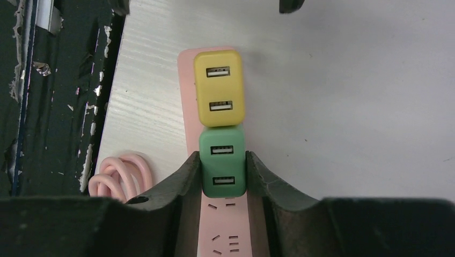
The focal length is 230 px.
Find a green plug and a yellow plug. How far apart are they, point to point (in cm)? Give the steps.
Green plug: pixel (222, 166), depth ~ 12.7 cm
Yellow plug: pixel (219, 88), depth ~ 12.1 cm
Offset across the image ~ 4.2 cm
Depth offset = 12.7 - 12.1 = 0.6 cm
Distance = sqrt(offset across the image**2 + depth offset**2) = sqrt(4.2**2 + 0.6**2) = 4.2 cm
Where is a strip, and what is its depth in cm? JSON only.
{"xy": [222, 238], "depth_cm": 18.7}
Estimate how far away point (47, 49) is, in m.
0.186
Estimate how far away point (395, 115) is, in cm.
19.6
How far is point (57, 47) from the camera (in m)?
0.187
